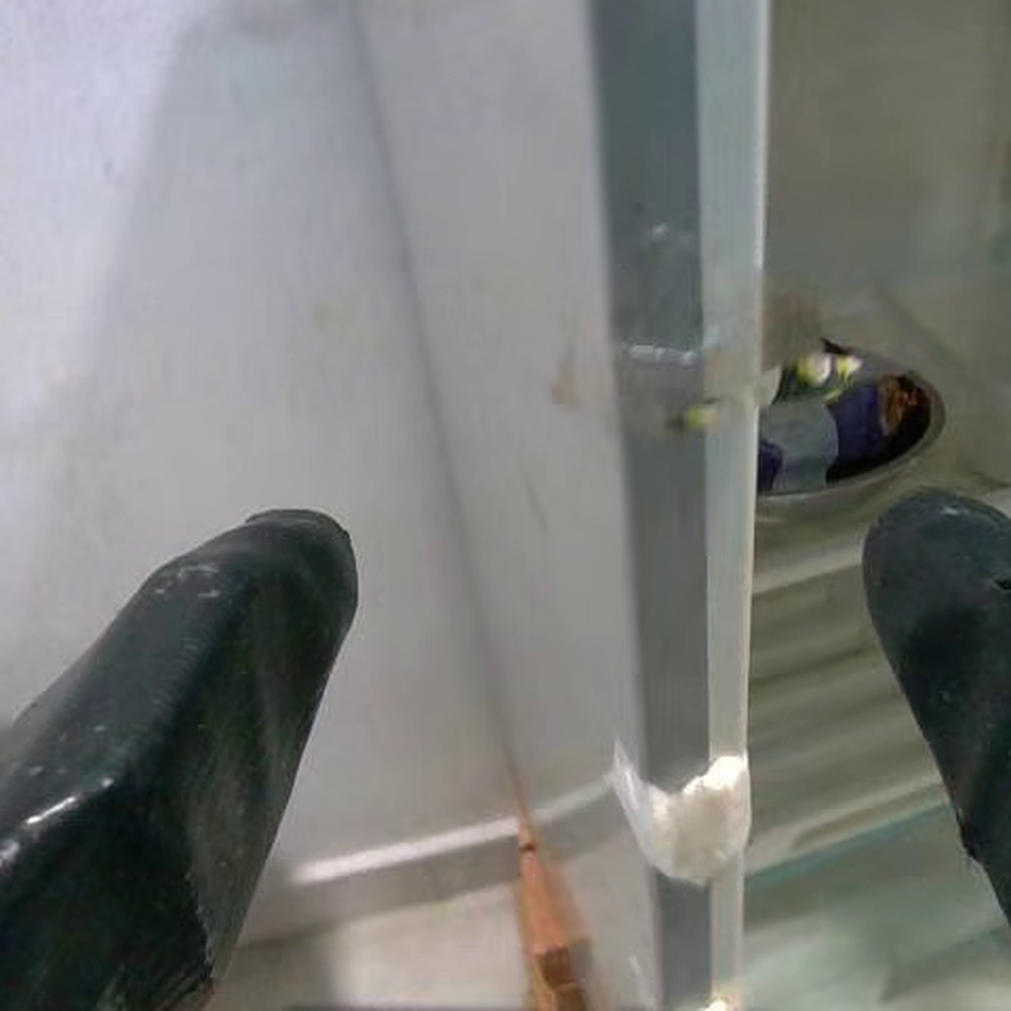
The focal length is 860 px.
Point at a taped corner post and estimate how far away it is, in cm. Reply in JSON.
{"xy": [689, 833], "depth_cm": 25.2}
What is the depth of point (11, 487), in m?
0.585
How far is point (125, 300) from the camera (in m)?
0.541
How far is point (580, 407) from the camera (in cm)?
20.4
